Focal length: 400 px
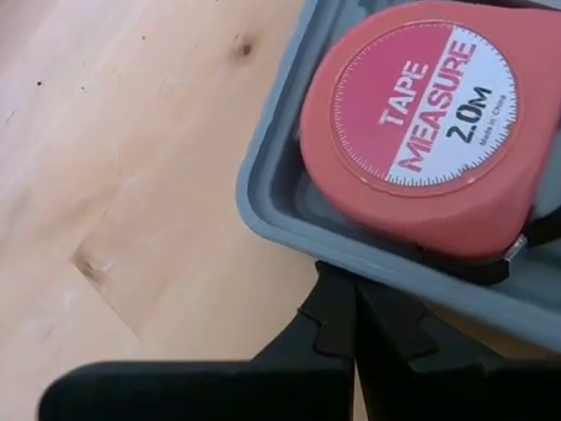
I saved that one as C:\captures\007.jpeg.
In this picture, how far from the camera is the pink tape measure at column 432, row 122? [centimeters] 7.9
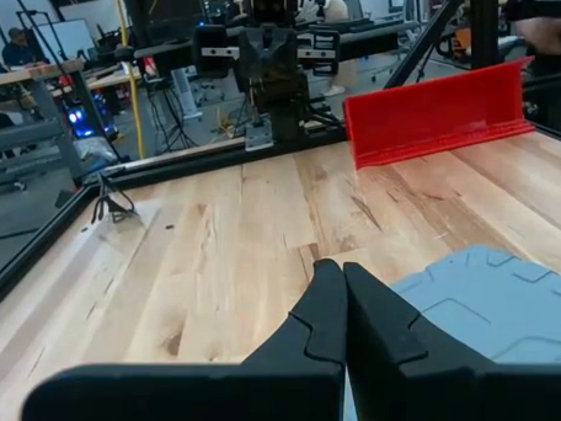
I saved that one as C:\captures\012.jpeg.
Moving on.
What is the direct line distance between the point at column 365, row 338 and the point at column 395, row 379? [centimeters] 1.7
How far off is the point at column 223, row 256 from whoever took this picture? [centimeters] 45.5
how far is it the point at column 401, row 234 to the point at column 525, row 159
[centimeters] 23.3
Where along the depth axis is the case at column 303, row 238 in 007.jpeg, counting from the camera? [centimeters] 9.6
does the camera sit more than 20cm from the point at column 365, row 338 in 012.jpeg no
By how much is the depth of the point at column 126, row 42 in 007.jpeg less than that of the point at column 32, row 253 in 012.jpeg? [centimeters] 38.8
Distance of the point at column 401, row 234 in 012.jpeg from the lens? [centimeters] 41.0
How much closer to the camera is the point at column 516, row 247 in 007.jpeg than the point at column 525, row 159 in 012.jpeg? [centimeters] 41.5
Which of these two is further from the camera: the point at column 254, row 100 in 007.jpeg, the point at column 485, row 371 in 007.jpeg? point at column 254, row 100 in 007.jpeg
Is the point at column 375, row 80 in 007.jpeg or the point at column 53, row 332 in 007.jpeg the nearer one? point at column 375, row 80 in 007.jpeg
